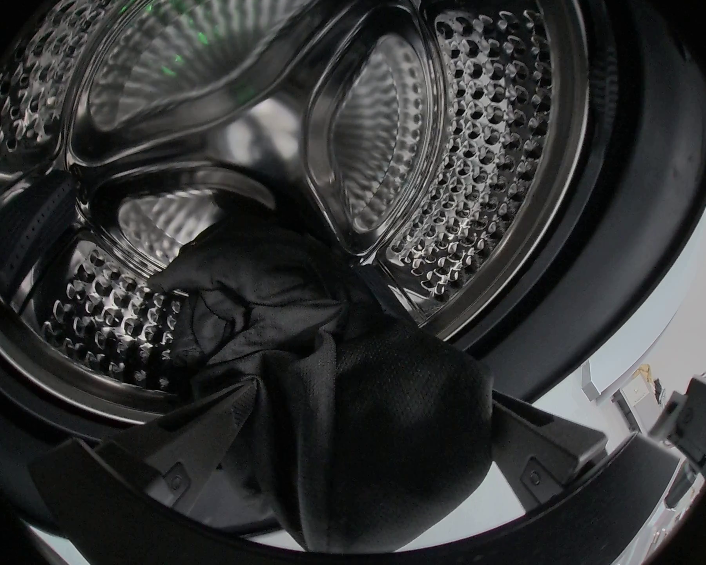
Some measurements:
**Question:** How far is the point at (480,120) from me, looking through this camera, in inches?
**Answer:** 7.6 inches

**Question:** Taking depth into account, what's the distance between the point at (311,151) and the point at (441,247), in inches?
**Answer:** 8.6 inches

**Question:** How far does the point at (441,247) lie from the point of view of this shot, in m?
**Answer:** 0.285 meters

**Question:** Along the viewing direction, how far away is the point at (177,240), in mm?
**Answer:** 211 millimeters

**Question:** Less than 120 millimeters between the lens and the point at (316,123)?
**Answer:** no

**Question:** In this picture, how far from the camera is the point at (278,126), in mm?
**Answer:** 159 millimeters

